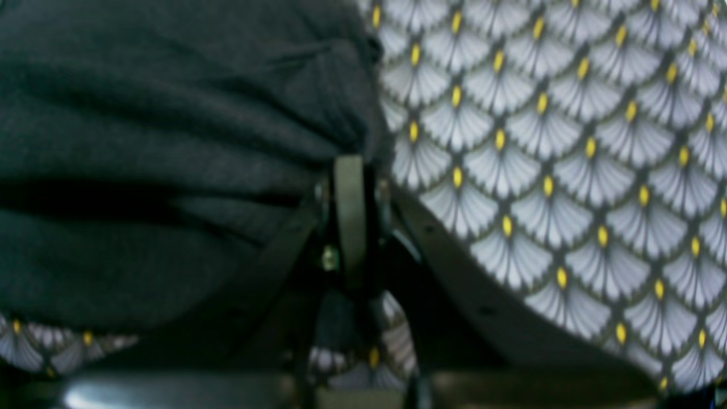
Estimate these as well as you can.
(1) which of the surface at <216, 65> and the surface at <464, 26> does the camera see from farther away
Return JSON.
Solution: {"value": "surface at <464, 26>"}
(2) which of the surface at <526, 90> and the surface at <192, 129> does the camera see from farther away
Return JSON.
Solution: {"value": "surface at <526, 90>"}
(3) In this picture, how far from the camera is the bunched T-shirt at <170, 142> (centimeters)? Return JSON.
Solution: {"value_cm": 12.1}
(4) Work out how far the surface at <567, 278> is from the camera's viewpoint. Use centimeters. Return JSON.
Solution: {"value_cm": 12.9}
(5) If I'm looking through this camera, how far away is the surface at <553, 262> (centimeters)? Return JSON.
Solution: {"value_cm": 13.0}
(6) What's the distance to the surface at <58, 324> from the camera position (centimeters)? Return JSON.
Solution: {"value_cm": 11.5}
